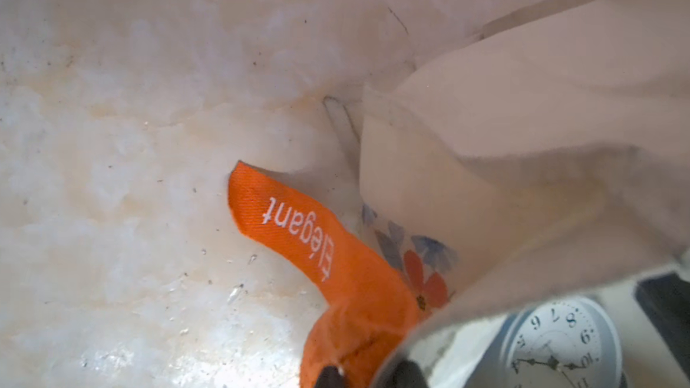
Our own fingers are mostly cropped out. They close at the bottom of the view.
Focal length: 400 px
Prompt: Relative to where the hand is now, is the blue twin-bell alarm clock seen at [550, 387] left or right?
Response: Right.

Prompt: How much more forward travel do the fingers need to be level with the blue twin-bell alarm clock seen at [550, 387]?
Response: About 12.2 centimeters.

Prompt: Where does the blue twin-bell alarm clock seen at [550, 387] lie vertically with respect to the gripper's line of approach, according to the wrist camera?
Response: 17.5 centimeters down.

